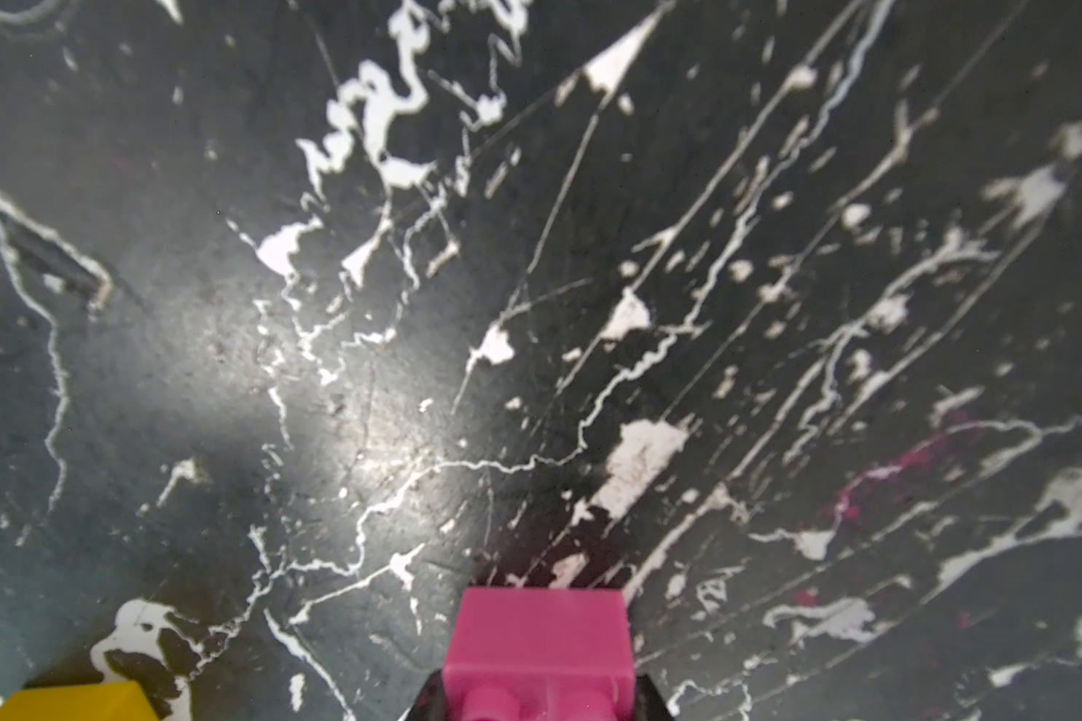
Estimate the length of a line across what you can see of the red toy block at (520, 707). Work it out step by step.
Physical span ≈ 3.1 cm
Opposite edges: (448, 706), (632, 710)
Span in pixels = √((632 − 448)² + (710 − 706)²) = 184 px
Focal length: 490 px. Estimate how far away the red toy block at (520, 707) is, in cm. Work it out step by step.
Depth = focal length × physical span ÷ span in pixels = 490 × 3.1 ÷ 184 = 8.3 cm
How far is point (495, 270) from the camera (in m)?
0.077
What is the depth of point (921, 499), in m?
0.088
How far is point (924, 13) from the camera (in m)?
0.064
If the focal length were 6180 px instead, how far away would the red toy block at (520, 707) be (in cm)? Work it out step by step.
Depth = focal length × physical span ÷ span in pixels = 6180 × 3.1 ÷ 184 = 104.1 cm
